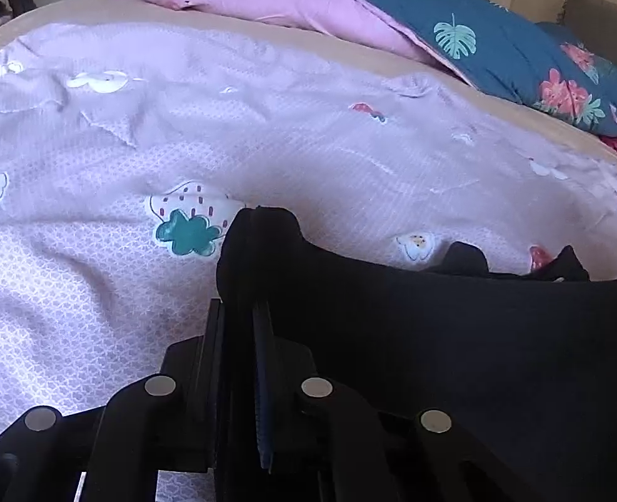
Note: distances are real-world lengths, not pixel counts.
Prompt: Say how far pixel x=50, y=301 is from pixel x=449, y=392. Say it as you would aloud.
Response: Seven inches.

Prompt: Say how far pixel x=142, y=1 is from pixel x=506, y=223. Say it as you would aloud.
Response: Forty-two inches.

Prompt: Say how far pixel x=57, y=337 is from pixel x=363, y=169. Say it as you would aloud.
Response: Eleven inches.

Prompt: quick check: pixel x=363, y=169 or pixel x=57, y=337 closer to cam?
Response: Pixel x=57, y=337.

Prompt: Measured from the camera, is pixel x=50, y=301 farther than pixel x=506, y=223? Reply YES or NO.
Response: NO.

